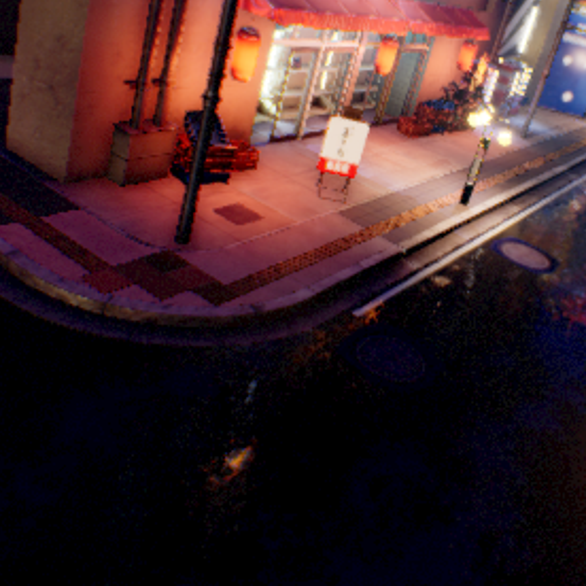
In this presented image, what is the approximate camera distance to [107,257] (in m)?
10.2

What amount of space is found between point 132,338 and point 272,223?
3961 millimetres

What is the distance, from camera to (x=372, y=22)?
14484 millimetres

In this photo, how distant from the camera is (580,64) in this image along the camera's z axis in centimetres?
2724

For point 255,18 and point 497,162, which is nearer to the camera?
point 255,18

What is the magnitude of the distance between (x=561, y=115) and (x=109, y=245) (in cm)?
2407

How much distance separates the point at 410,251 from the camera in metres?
12.9

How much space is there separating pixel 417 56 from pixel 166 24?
408 inches

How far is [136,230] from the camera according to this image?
11088 millimetres

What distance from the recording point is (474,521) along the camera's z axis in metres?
7.64

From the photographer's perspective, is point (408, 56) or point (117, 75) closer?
point (117, 75)

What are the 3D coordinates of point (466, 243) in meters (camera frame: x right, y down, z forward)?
(3.69, -1.08, 14.03)

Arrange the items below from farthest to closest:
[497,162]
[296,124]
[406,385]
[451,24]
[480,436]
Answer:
[497,162], [451,24], [296,124], [406,385], [480,436]

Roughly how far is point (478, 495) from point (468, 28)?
14.7 metres

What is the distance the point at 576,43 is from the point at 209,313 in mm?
24329

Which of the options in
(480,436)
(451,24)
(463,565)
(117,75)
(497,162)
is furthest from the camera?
(497,162)

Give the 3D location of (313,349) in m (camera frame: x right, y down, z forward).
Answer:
(0.34, 0.71, 9.73)

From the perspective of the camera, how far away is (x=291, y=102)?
18.6 metres

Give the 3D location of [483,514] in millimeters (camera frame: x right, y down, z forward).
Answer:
(2142, 2396, 7738)

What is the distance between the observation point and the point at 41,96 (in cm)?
1169

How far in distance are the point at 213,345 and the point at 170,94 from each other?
16.6 ft

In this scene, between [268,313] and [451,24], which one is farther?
[451,24]

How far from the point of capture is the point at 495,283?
12.7 meters
